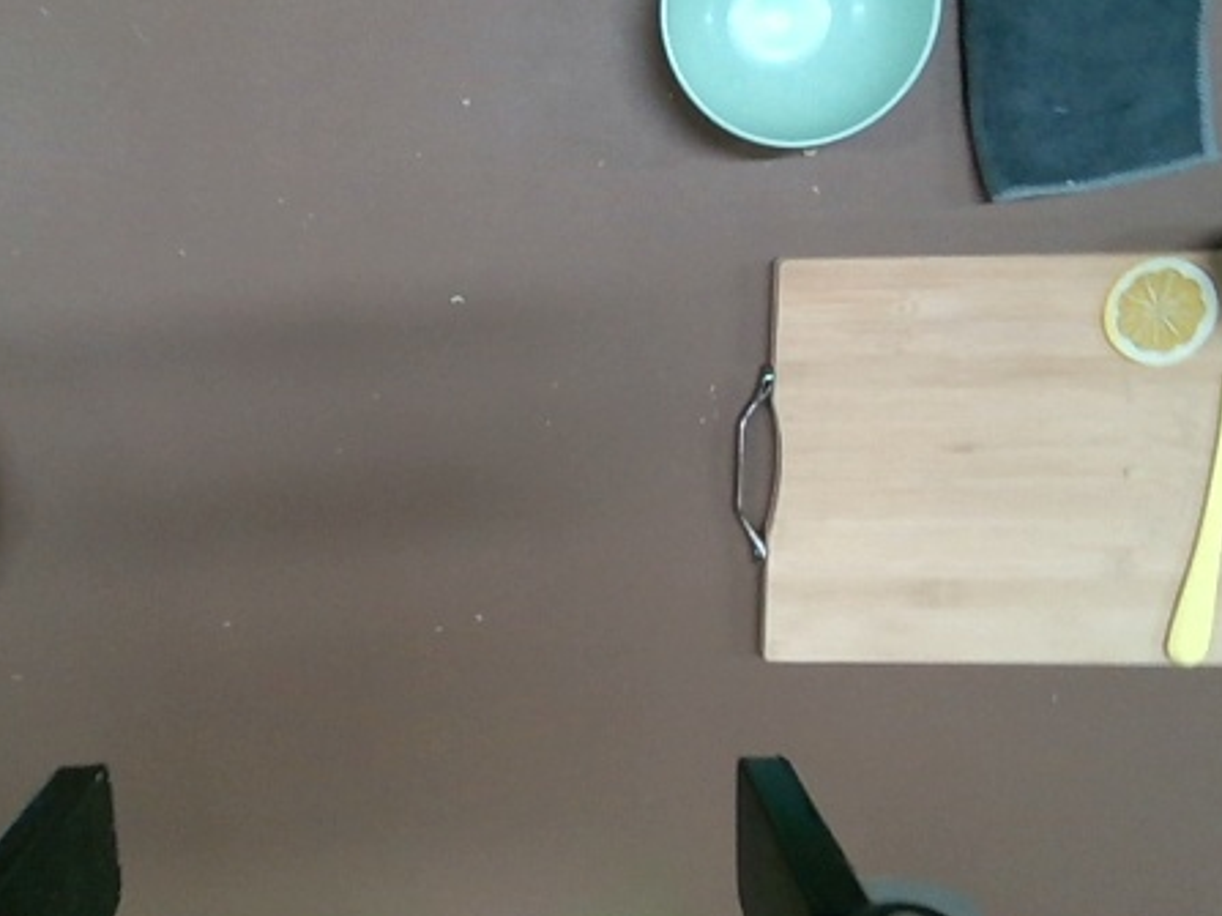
<question>How broad is the lemon slice at (1163, 304)?</question>
<answer>5.9 cm</answer>
